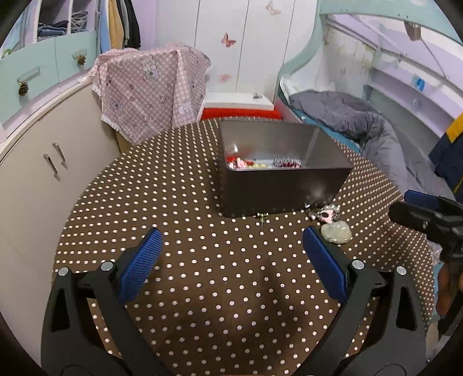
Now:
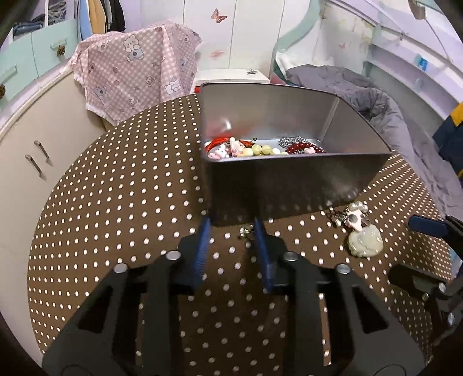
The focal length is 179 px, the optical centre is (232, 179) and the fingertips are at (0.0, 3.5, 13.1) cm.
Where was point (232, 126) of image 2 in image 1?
[238, 150]
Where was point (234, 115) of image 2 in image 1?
[240, 141]
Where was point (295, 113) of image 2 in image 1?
[285, 141]
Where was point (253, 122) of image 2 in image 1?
[254, 147]
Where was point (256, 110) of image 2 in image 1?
[257, 139]
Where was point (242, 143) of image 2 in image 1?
[245, 162]
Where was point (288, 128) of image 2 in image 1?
[280, 152]
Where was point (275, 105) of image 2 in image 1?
[271, 135]
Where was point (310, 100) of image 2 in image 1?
[296, 131]
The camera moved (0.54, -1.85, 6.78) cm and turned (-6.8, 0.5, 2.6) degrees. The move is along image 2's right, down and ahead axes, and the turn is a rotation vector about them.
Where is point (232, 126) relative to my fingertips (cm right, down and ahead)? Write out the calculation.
Same point in image 1: (238, 150)
Lens distortion: small
With the camera's turn undone = (238, 150) rotated by (6.8, -0.5, -2.6) degrees = (235, 127)
Disparity in x = 235 - 232 = 3 px, too small to triangulate
Depth ≈ 16.7 cm
Right of the camera ≈ 0.0 cm
Down from the camera ≈ -5.1 cm
Offset = (right, down, depth) - fingertips = (0.0, -5.1, 16.7) - (0.0, 3.5, 13.1) = (0.0, -8.6, 3.6) cm
Between the fingers? no
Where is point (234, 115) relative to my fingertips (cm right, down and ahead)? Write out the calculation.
Same point in image 1: (240, 141)
Lens distortion: small
With the camera's turn undone = (240, 141) rotated by (6.8, -0.5, -2.6) degrees = (236, 118)
Disparity in y = 118 - 115 = 3 px, too small to triangulate
Depth ≈ 15.7 cm
Right of the camera ≈ 0.2 cm
Down from the camera ≈ -5.8 cm
Offset = (right, down, depth) - fingertips = (0.2, -5.8, 15.7) - (0.0, 3.5, 13.1) = (0.2, -9.3, 2.6) cm
Between the fingers? no
